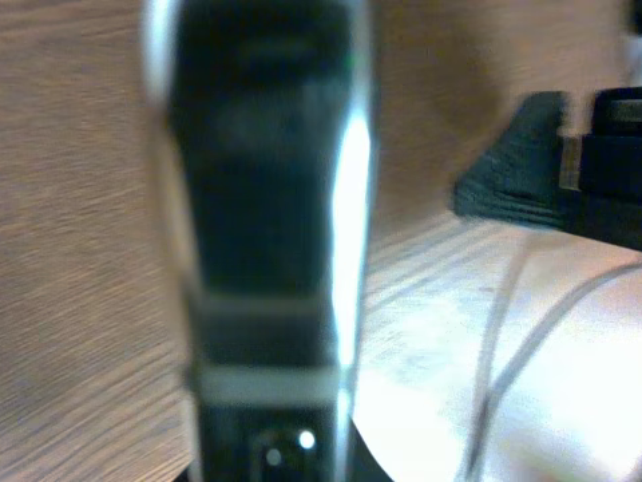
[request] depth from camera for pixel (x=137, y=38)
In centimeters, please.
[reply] 18.1 cm
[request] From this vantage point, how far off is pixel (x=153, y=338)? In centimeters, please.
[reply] 18.7 cm
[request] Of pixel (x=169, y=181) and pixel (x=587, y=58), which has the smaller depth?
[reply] pixel (x=169, y=181)
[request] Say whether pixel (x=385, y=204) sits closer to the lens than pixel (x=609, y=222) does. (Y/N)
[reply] N
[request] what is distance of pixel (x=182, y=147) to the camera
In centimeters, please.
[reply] 19.3 cm
